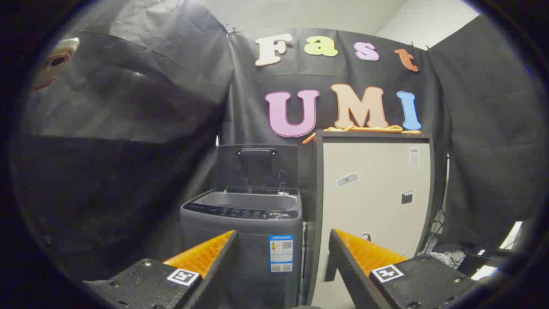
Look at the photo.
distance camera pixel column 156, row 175 57.1 cm
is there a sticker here Yes
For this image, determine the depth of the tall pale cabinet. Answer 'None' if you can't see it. 41.5 cm
